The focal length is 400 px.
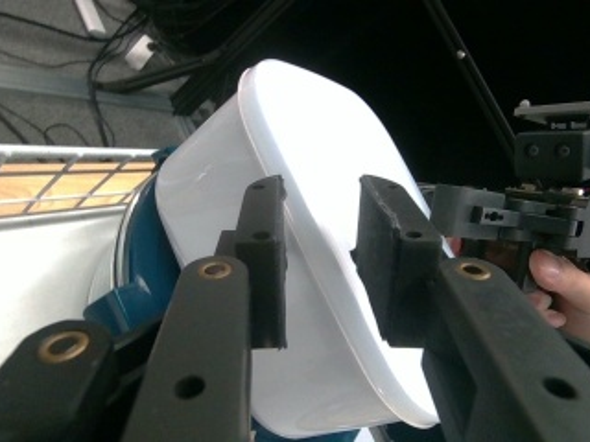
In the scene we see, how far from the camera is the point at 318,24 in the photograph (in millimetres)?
1314

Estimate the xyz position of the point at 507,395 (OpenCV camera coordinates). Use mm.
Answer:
(26, 22, 49)

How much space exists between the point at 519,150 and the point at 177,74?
1462mm

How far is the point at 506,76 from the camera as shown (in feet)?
3.621

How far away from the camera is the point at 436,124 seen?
1.210 meters

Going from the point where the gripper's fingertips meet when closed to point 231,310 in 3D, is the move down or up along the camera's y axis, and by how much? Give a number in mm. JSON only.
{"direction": "down", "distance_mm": 19}

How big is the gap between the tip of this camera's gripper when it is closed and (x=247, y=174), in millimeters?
40

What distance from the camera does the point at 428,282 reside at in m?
0.080

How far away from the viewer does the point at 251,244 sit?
0.270 ft

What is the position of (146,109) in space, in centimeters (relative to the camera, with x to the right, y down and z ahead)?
(-59.5, -44.7, 159.9)

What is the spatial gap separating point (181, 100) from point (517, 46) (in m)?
1.250

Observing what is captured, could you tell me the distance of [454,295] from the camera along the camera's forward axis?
6.9cm

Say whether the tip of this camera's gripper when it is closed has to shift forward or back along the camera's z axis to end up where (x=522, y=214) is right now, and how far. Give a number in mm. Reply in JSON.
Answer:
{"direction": "forward", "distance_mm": 91}

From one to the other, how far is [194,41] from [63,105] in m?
0.607

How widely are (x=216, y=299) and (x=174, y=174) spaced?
0.103 m

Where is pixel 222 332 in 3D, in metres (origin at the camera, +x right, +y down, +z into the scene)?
(-0.011, 0.017, 0.061)

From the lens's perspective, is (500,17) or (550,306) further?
(500,17)

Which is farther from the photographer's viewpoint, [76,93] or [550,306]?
[76,93]

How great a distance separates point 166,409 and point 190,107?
1.796 m

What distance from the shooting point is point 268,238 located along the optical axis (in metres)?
0.084

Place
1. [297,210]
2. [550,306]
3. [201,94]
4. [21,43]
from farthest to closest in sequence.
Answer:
[201,94], [21,43], [550,306], [297,210]

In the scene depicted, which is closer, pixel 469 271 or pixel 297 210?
pixel 469 271

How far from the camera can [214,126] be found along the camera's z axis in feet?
0.481

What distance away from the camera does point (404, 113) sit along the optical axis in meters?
1.242

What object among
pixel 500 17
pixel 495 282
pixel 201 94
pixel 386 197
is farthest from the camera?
pixel 201 94

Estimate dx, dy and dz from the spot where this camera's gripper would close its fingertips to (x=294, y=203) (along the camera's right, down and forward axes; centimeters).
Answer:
(-0.5, -0.1, 1.6)

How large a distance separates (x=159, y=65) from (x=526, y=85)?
1.350m
